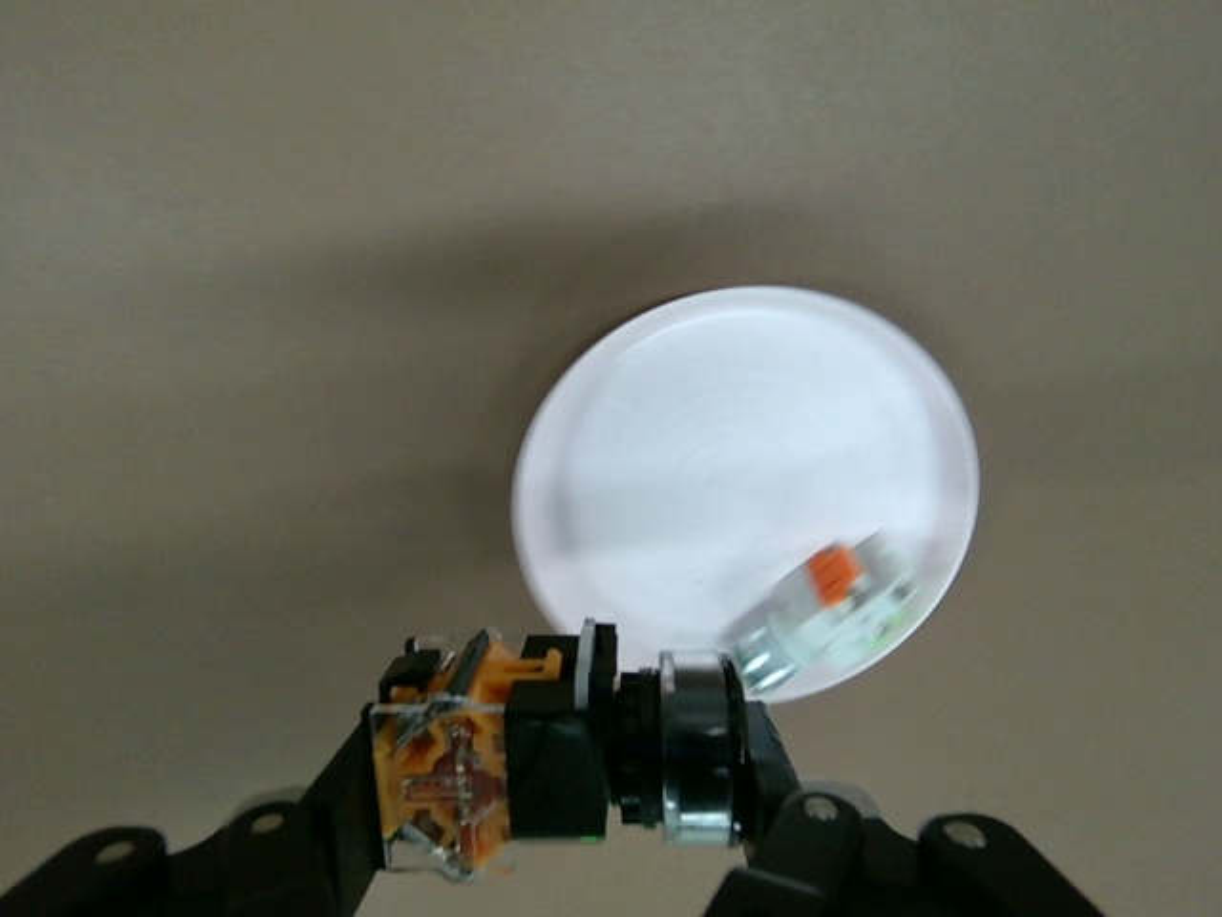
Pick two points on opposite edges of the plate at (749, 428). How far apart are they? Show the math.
Physical span ≈ 18.6 cm
Edge pixels: (526, 441), (971, 532)
Span in pixels = sqrt((971 - 526)^2 + (532 - 441)^2) = 454 px
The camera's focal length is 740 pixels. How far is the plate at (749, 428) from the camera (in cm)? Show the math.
Distance from the camera = focal length * physical span / span in pixels = 740 * 18.6 / 454 = 30.3 cm
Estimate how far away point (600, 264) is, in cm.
28.4
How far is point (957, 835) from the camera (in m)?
0.10
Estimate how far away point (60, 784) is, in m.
0.39
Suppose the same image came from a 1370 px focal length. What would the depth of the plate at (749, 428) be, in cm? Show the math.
Distance from the camera = focal length * physical span / span in pixels = 1370 * 18.6 / 454 = 56.1 cm
